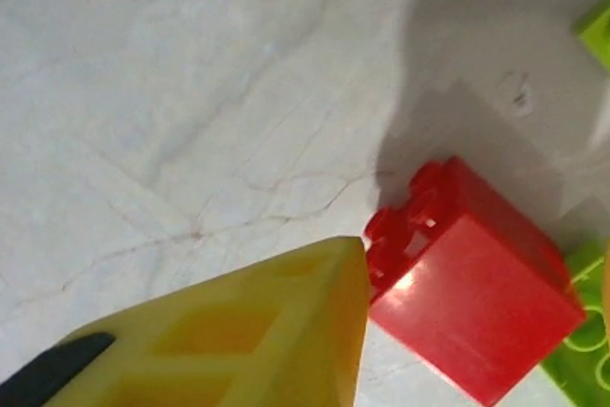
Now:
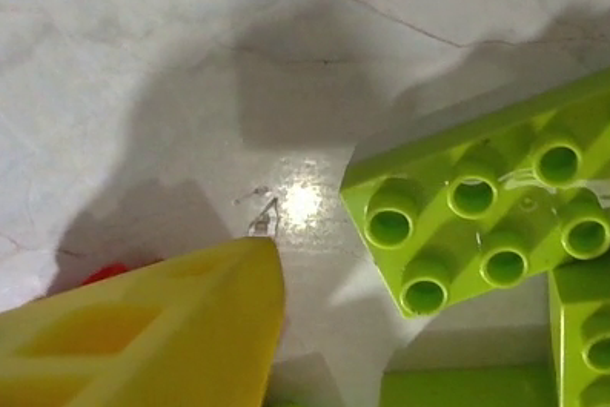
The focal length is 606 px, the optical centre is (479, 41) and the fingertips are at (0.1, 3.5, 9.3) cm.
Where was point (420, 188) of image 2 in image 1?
out of view
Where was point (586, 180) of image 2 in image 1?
out of view
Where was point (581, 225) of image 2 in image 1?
out of view
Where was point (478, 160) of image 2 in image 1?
out of view
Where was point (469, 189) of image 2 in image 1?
out of view
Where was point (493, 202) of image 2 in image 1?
out of view
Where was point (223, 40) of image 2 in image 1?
out of view
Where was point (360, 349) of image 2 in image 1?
out of view
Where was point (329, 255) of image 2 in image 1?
[578, 107]
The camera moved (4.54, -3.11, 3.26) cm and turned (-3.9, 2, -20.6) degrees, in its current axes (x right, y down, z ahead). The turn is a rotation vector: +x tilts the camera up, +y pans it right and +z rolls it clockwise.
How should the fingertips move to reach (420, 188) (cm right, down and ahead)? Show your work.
In image 1: out of view, so can't triangulate
Depth ≈ 11.0 cm
Right of the camera = (x − centre x) × depth ÷ focal length = (420 − 479) × 11.0 ÷ 606 = -1.1 cm
Down from the camera = (y − centre y) × depth ÷ focal length = (188 − 41) × 11.0 ÷ 606 = 2.7 cm
Offset = (right, down, depth) − fingertips = (-1.1, 2.7, 11.0) − (0.1, 3.5, 9.3) = (-1.2, -0.8, 1.7) cm
Would the fingertips close on that exact spot? no
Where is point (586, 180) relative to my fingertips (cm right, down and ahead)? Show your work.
In image 1: out of view, so can't triangulate
Depth ≈ 11.1 cm
Right of the camera = (x − centre x) × depth ÷ focal length = (586 − 479) × 11.1 ÷ 606 = 2.0 cm
Down from the camera = (y − centre y) × depth ÷ focal length = (180 − 41) × 11.1 ÷ 606 = 2.5 cm
Offset = (right, down, depth) − fingertips = (2.0, 2.5, 11.1) − (0.1, 3.5, 9.3) = (1.9, -1.0, 1.8) cm
Would the fingertips close on that exact spot? no
